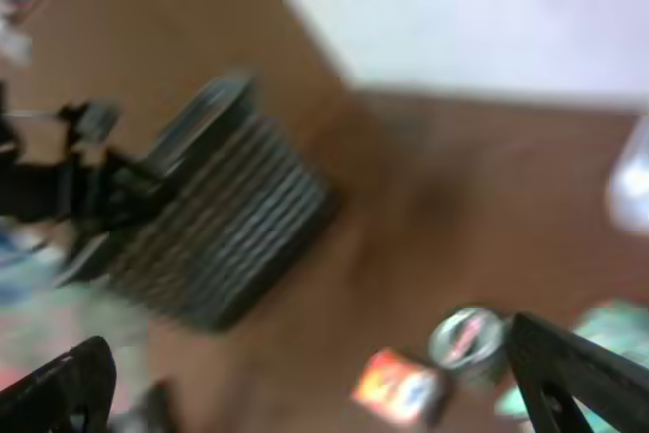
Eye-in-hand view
To aim the arm at the orange packet at pixel (x=398, y=387), jog it 9.7 cm to the right and 24.2 cm down.
The orange packet at pixel (x=398, y=387) lies ahead of the gripper tips, along the gripper axis, by 20.6 cm.
